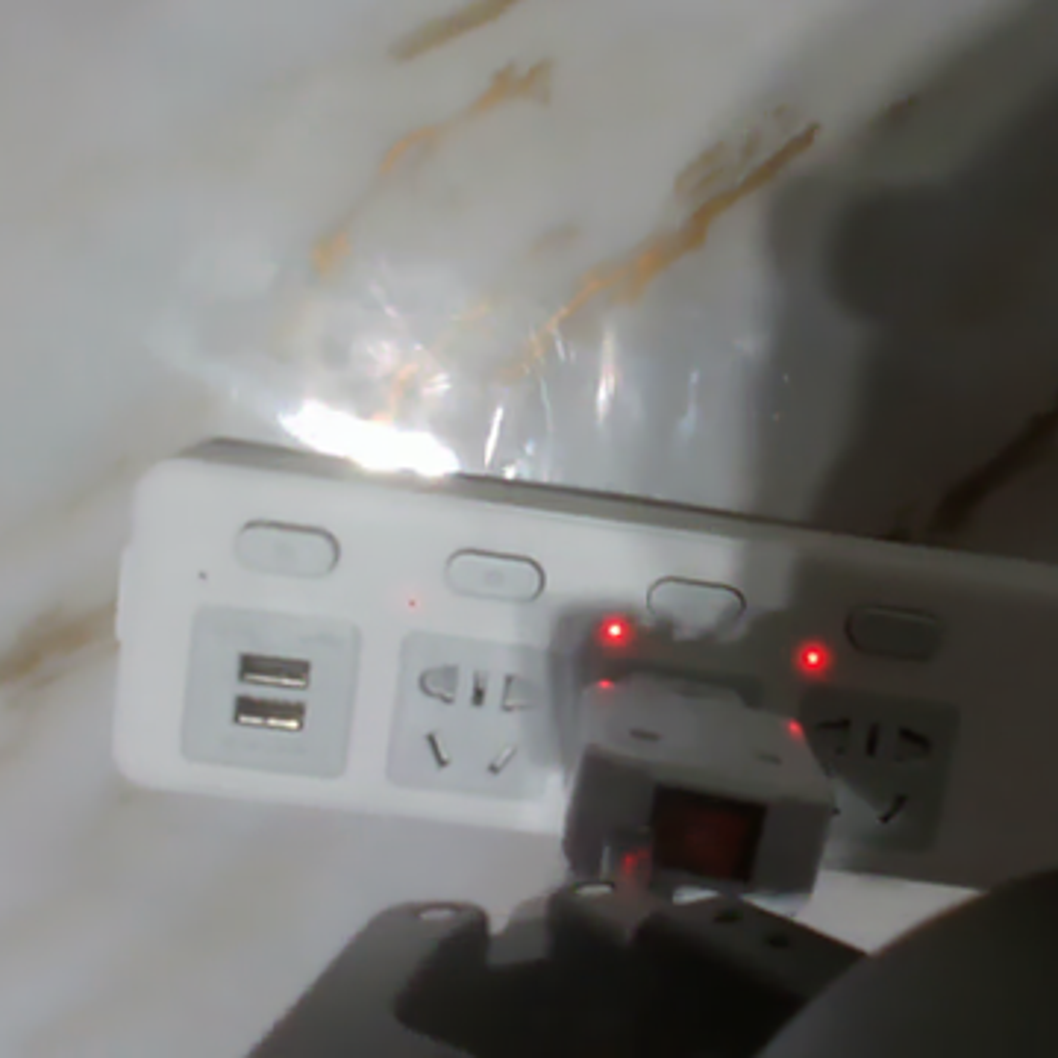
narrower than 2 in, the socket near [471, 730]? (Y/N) Y
